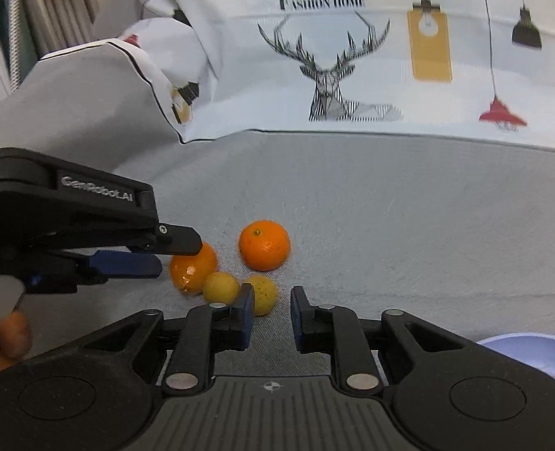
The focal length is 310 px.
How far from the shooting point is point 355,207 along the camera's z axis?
0.854 feet

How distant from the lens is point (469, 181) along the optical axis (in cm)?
25.5

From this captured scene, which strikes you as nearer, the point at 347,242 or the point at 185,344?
the point at 185,344

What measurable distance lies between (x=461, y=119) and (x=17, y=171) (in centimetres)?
43.6

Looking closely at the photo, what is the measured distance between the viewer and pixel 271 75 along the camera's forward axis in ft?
1.37

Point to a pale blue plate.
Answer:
(529, 360)

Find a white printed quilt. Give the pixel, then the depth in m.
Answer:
(358, 68), 0.389 m

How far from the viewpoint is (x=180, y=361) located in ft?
0.21

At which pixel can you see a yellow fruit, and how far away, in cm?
(263,294), 19.7 cm

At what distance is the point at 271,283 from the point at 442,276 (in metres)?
0.12

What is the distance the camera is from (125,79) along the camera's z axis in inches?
11.84

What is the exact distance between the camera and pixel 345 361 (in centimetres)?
6.6

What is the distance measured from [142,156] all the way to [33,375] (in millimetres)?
340

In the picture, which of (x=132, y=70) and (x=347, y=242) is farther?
(x=132, y=70)

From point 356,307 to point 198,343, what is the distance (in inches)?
5.68

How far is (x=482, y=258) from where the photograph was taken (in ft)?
0.65

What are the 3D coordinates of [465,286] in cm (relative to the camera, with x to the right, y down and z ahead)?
(13.4, 4.4, 18.6)

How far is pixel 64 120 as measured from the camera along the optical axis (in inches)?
9.11

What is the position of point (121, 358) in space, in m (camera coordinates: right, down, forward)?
(-0.037, 0.032, 0.061)

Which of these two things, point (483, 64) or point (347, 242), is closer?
point (347, 242)

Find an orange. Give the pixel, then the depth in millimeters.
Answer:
(193, 267), 209 millimeters
